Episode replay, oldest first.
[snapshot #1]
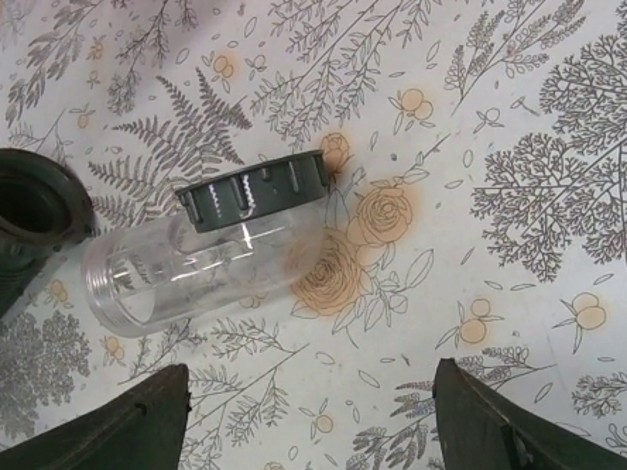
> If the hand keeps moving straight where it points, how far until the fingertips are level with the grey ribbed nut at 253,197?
9.5cm
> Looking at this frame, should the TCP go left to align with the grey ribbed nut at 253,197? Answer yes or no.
yes
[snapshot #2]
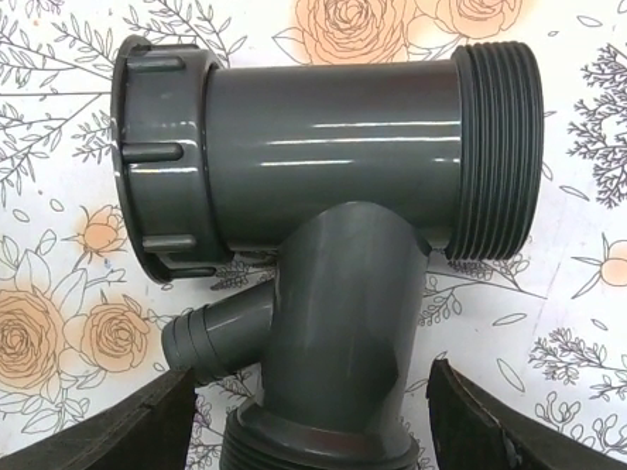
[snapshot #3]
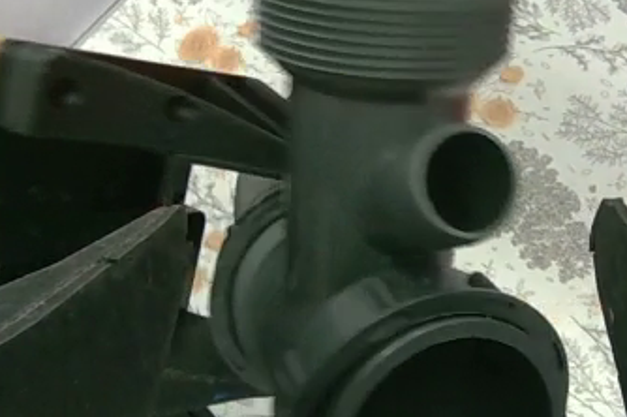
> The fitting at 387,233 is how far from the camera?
16.1cm
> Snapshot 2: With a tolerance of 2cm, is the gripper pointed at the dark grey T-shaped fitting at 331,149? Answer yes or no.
no
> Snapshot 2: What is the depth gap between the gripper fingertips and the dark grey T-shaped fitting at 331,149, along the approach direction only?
3.5cm
